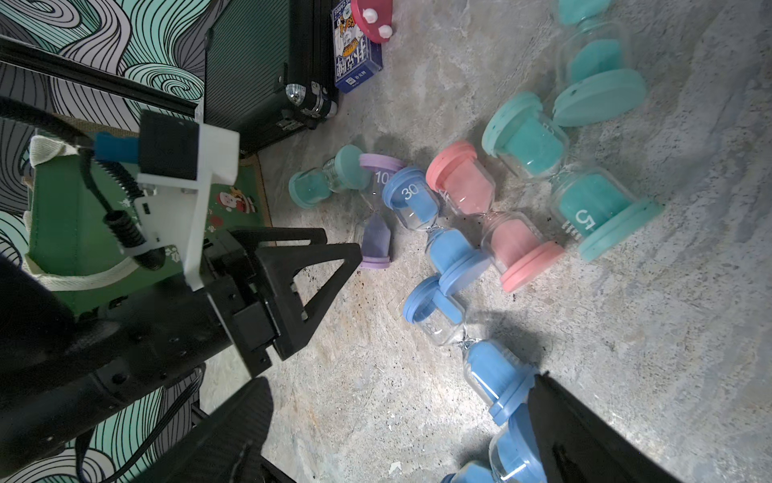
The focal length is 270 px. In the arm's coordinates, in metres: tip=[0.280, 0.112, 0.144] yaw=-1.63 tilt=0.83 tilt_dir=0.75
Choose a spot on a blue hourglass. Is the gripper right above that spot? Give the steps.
Blue hourglass: pixel (497, 376)
Spot straight below the gripper: (511, 321)
Gap right in the picture ≈ 0.000 m
Gap up in the picture ≈ -0.030 m
Picture right, in the arm's axes = (cos(yaw), sin(yaw)) = (cos(-1.63), sin(-1.63)) = (-0.059, -0.998)
Picture up, in the arm's axes = (-sin(yaw), cos(yaw)) = (0.998, -0.059)
Move = gap right * picture right + gap up * picture up = 0.000 * (-0.059, -0.998) + (-0.030) * (0.998, -0.059) = (-0.030, 0.002) m
Target = tip + move = (0.280, 0.112) + (-0.030, 0.002) = (0.250, 0.114) m
Distance to move = sqrt((-0.030)^2 + 0.002^2) = 0.030 m
Lined up (within 0.02 m)? 0.030 >= 0.02, so no
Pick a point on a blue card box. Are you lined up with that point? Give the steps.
Blue card box: pixel (355, 54)
Spot straight below the gripper: (511, 321)
Gap right in the picture ≈ -0.150 m
Gap up in the picture ≈ 0.254 m
Picture right, in the arm's axes = (cos(yaw), sin(yaw)) = (cos(-1.63), sin(-1.63)) = (-0.059, -0.998)
Picture up, in the arm's axes = (-sin(yaw), cos(yaw)) = (0.998, -0.059)
Move = gap right * picture right + gap up * picture up = -0.150 * (-0.059, -0.998) + 0.254 * (0.998, -0.059) = (0.262, 0.135) m
Target = tip + move = (0.280, 0.112) + (0.262, 0.135) = (0.542, 0.247) m
Distance to move = sqrt(0.262^2 + 0.135^2) = 0.295 m
Lined up (within 0.02 m)? 0.295 >= 0.02, so no
